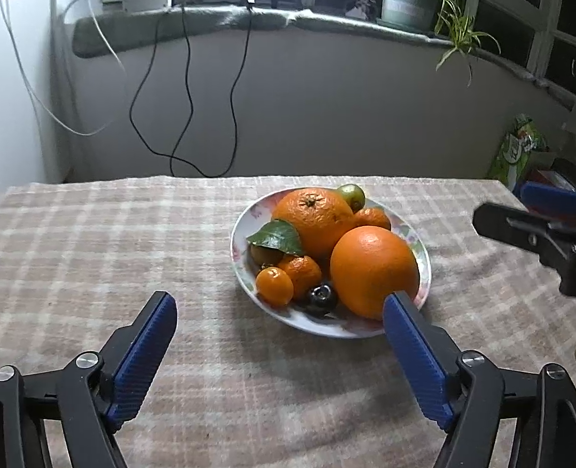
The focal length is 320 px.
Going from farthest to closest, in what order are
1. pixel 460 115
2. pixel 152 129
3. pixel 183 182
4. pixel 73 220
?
pixel 460 115 > pixel 152 129 > pixel 183 182 > pixel 73 220

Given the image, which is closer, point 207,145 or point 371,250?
point 371,250

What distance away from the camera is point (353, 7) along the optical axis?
1.048 m

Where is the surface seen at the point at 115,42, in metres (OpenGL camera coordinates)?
(-0.316, 0.344, -0.440)

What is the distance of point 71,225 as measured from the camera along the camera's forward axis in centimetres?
28.8

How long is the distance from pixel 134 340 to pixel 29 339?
0.202 metres

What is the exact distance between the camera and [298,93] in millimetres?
602

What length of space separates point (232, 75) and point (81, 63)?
30.9 cm

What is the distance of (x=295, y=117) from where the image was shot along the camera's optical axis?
638mm

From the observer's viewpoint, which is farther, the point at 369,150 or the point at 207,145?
the point at 369,150

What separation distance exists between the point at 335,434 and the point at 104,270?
0.771 feet

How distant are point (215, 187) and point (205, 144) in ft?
0.970

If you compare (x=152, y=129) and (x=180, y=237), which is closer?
(x=180, y=237)

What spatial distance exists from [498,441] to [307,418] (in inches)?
6.20

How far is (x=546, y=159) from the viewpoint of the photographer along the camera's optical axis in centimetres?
74.3

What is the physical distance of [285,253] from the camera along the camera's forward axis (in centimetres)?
24.2

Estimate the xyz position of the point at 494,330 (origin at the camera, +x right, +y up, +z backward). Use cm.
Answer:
(19.7, -9.7, -24.9)

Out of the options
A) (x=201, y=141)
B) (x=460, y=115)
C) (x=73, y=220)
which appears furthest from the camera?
(x=460, y=115)

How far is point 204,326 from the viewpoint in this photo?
0.772ft

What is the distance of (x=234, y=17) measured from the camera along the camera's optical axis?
18.46 inches

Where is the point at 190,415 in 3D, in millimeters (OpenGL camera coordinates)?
(-62, -121, -178)

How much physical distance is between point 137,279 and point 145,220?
0.080m

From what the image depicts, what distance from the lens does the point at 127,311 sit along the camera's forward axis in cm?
23.2
